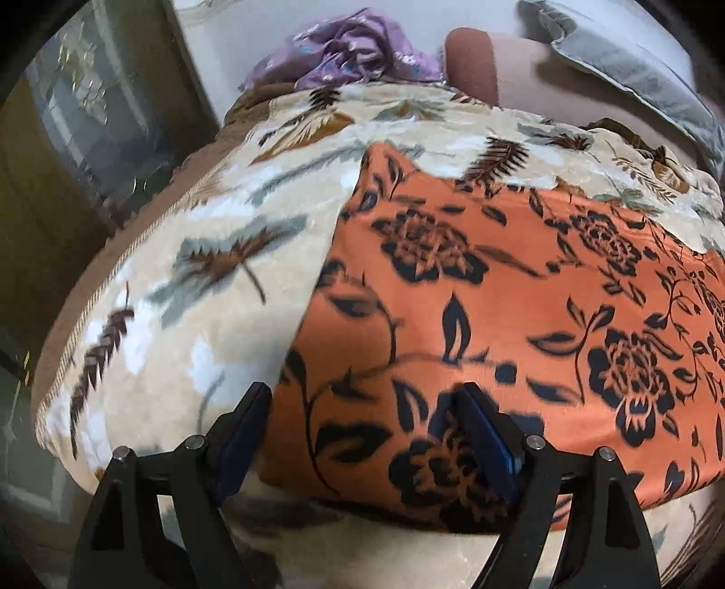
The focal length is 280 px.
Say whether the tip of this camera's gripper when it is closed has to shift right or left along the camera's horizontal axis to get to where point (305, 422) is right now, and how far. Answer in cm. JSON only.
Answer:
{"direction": "left", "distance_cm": 2.2}

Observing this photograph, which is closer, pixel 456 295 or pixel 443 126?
pixel 456 295

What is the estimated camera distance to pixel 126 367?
0.165 meters

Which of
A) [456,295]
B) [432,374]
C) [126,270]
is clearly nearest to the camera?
[432,374]

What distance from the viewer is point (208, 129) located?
729mm

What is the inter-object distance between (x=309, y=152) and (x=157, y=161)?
693 mm

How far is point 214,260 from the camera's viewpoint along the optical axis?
0.700ft

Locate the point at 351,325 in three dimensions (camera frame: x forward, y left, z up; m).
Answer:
(0.125, 0.004, -0.007)

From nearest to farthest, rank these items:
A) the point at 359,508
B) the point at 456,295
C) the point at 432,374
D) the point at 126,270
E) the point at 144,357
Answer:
the point at 359,508 < the point at 432,374 < the point at 456,295 < the point at 144,357 < the point at 126,270

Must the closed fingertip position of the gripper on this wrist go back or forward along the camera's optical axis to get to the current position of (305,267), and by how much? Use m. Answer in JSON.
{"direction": "forward", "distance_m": 0.063}

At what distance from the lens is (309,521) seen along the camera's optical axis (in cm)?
10.1

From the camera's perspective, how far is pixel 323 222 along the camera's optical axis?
219mm

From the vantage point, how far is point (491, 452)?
0.074 metres

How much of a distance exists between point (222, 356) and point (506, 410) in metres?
0.161

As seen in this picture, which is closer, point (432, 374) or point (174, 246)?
point (432, 374)

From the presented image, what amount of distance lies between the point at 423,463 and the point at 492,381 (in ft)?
0.149

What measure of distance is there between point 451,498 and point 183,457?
9.4cm

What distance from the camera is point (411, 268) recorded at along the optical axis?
143 millimetres

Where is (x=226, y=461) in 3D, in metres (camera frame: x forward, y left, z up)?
(0.066, 0.040, -0.044)

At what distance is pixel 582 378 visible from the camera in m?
0.097

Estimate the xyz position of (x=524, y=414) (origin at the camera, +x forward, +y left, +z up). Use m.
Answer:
(0.096, -0.068, -0.043)

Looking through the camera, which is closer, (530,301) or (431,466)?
(431,466)

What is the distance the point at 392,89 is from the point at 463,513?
59.0 centimetres

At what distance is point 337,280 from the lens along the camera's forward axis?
5.59 inches

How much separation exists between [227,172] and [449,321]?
39.6cm

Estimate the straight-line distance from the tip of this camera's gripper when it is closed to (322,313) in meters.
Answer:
0.038

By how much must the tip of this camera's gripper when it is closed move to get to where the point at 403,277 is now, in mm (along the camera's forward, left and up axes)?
(9, -21, 52)
